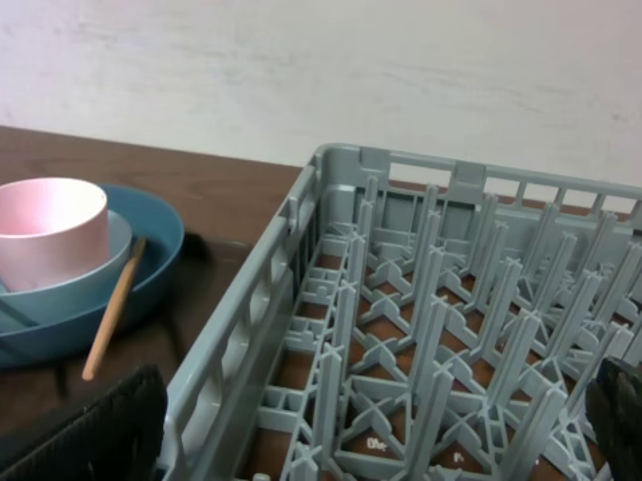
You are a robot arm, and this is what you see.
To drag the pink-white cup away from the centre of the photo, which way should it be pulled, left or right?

left

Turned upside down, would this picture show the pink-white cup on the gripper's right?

yes

